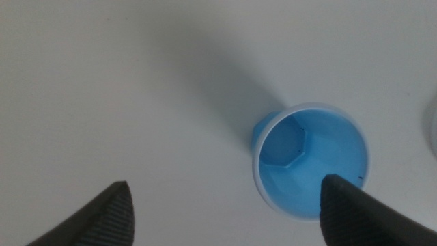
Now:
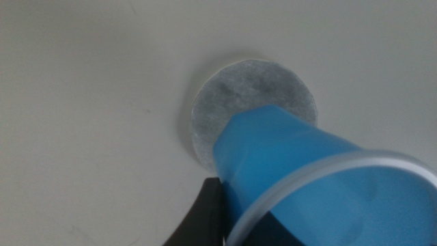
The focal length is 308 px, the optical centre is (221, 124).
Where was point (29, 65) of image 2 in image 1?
[343, 34]
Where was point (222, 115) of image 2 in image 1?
out of view
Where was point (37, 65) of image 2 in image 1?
[349, 36]
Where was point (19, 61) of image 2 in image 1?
[337, 29]
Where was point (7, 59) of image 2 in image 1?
[330, 24]
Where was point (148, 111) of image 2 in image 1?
[410, 97]
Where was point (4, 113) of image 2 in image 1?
[310, 62]
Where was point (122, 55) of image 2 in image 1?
[408, 49]
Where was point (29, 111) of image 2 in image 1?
[328, 67]
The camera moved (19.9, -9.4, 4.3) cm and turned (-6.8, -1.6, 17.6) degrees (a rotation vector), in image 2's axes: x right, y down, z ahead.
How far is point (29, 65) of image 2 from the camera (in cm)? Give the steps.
Match in image 1: (343, 34)
Lens distortion: small
Without the rotation = (343, 34) rotated by (6.8, 1.6, -17.6) degrees = (319, -45)
Shift in x = 319 - 29 = 290 px
Pixels from centre = 319 - 221 = 98 px
Depth = (focal length × move right - pixels from centre × move ahead) / shift = (308 × 19.9 - 98 × 4.3) / 290 = (6129.2 - 421.4) / 290 = 5707.8 / 290 = 19.7 cm
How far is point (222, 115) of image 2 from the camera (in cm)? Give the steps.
Match in image 1: out of view, so can't triangulate
Depth by eye ≈ 21.1 cm
